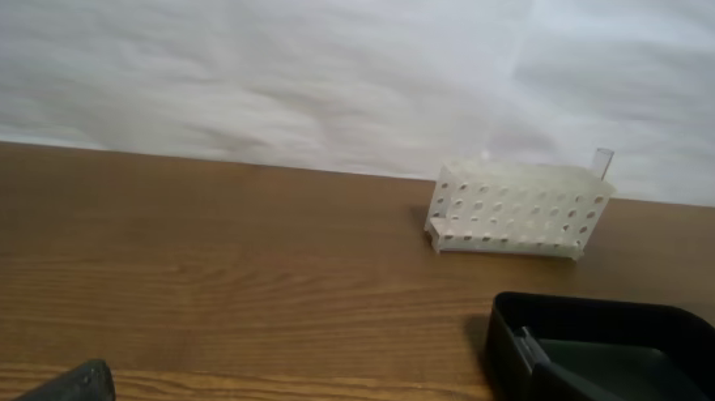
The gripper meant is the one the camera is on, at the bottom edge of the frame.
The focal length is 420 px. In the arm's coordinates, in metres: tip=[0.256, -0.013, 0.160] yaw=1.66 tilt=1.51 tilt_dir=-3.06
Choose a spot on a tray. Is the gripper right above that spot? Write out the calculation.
Tray: at (639, 320)
Going straight down, the gripper lands: below the image
Error right in the image ~ 0.283 m
Error up in the image ~ 0.214 m
Image right, in the arm's axes = (cos(yaw), sin(yaw)) = (cos(1.66), sin(1.66)) = (-0.089, 0.996)
Image up, in the arm's axes = (-sin(yaw), cos(yaw)) = (-0.996, -0.089)
Move = error right * image right + error up * image up = 0.283 * (-0.089, 0.996) + 0.214 * (-0.996, -0.089) = (-0.238, 0.263) m
New position = tip + move = (0.256, -0.013) + (-0.238, 0.263) = (0.018, 0.250) m
Distance to move = sqrt((-0.238)**2 + 0.263**2) = 0.355 m
Lined up (within 0.02 m)? 0.355 >= 0.02, so no
